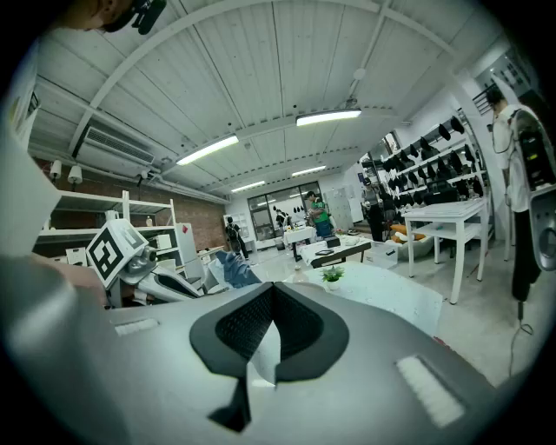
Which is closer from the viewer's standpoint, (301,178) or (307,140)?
(307,140)

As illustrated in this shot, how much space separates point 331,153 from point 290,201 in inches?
83.27

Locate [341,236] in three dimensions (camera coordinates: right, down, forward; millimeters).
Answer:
(767, 200, 1456)

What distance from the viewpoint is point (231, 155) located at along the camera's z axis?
9.487 ft

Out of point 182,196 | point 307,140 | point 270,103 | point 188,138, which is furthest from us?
point 182,196

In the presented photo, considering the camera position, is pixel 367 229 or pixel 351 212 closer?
pixel 367 229

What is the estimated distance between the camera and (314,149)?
346.1 centimetres

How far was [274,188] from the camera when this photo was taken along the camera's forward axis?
4716mm

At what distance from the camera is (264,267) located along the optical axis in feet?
10.739

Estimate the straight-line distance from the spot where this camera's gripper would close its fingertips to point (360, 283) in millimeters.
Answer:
525

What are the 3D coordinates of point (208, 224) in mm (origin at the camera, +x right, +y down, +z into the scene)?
(-2480, 172, 4482)

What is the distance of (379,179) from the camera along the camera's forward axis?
5.076 m

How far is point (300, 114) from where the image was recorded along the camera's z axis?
200.0cm

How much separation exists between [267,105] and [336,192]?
3.881 metres

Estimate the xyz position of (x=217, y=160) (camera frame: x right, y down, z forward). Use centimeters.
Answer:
(-146.6, -147.5, 293.0)

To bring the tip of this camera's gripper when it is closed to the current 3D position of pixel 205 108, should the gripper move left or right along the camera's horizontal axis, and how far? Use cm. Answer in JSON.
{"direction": "left", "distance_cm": 102.3}

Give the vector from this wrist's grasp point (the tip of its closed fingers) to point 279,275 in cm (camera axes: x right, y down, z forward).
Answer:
(5.4, 107.3, 245.8)

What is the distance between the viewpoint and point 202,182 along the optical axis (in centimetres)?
385.2

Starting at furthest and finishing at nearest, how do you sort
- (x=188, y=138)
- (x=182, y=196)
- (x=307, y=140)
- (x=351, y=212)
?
(x=351, y=212)
(x=182, y=196)
(x=307, y=140)
(x=188, y=138)

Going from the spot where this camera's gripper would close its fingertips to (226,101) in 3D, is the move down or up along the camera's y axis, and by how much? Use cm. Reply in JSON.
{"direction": "up", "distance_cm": 173.2}

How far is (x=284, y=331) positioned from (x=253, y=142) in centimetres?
314.4

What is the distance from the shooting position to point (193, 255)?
2.606 m

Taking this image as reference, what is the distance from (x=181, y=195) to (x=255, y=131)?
9.623 feet

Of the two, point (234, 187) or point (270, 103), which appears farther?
point (234, 187)

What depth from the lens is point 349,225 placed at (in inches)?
179.87

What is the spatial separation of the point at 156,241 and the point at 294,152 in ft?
12.542

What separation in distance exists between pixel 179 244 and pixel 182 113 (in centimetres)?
227.5
